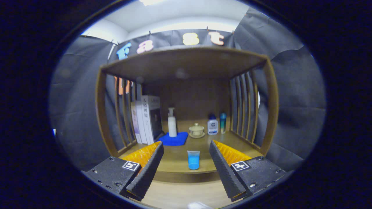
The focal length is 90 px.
sensor-to-wooden bench @ (x=177, y=158) distance - 29 centimetres
more remote of the blue tube @ (x=193, y=159) and the blue cloth @ (x=174, y=138) - the blue cloth
estimated 3D distance, the spot at (x=196, y=97) to the wooden bench @ (x=177, y=158) - 37 centimetres
